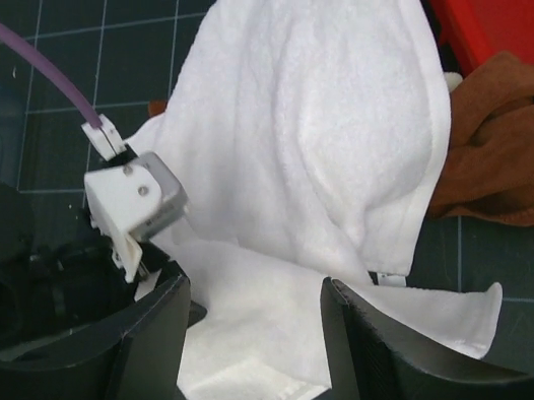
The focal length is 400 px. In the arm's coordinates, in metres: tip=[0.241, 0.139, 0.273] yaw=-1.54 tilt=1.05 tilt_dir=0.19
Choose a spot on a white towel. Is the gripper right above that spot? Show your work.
White towel: pixel (301, 132)
Going straight down, the gripper lands at: (328, 301)
Offset right in the picture ≈ -0.010 m
Offset up in the picture ≈ 0.138 m
Picture right, in the arm's axes = (cos(yaw), sin(yaw)) = (cos(-1.54), sin(-1.54)) = (0.031, -1.000)
Picture up, in the arm's axes = (-sin(yaw), cos(yaw)) = (1.000, 0.031)
Move = offset right × picture right + offset up × picture up = -0.010 × (0.031, -1.000) + 0.138 × (1.000, 0.031) = (0.138, 0.014) m
Goal = tip + move = (0.241, 0.139) + (0.138, 0.014) = (0.379, 0.153) m
Length of the move = √(0.138² + 0.014²) = 0.139 m
Lined up (within 0.02 m)? 0.139 ≥ 0.02, so no
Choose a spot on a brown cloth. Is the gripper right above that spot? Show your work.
Brown cloth: pixel (513, 172)
Going straight down, the gripper lands at: (328, 301)
Offset right in the picture ≈ 0.149 m
Offset up in the picture ≈ 0.095 m
Picture right, in the arm's axes = (cos(yaw), sin(yaw)) = (cos(-1.54), sin(-1.54)) = (0.031, -1.000)
Picture up, in the arm's axes = (-sin(yaw), cos(yaw)) = (1.000, 0.031)
Move = offset right × picture right + offset up × picture up = 0.149 × (0.031, -1.000) + 0.095 × (1.000, 0.031) = (0.100, -0.146) m
Goal = tip + move = (0.241, 0.139) + (0.100, -0.146) = (0.341, -0.007) m
Length of the move = √(0.100² + (-0.146)²) = 0.177 m
Lined up (within 0.02 m)? 0.177 ≥ 0.02, so no
